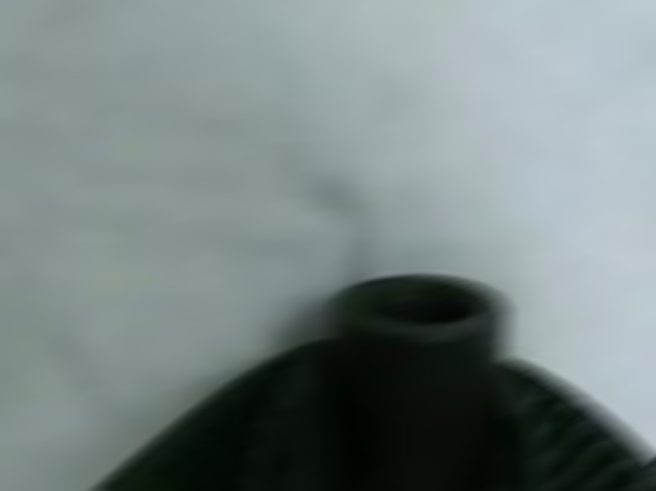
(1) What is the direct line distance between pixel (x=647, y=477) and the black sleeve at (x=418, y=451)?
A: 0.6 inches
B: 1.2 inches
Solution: B
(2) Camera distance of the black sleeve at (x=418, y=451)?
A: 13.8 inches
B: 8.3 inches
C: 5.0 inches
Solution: C
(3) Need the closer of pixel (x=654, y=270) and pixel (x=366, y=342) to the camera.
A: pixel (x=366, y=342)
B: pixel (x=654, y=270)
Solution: A
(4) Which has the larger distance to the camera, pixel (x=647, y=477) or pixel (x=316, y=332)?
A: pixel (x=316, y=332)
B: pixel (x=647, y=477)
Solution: A
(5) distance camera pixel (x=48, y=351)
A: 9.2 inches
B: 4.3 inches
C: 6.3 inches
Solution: C
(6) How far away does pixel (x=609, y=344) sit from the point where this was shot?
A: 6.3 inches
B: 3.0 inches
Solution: A
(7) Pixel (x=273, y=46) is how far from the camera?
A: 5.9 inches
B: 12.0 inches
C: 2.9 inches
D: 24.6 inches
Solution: A
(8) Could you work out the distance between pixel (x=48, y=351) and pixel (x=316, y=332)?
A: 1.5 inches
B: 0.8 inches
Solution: A
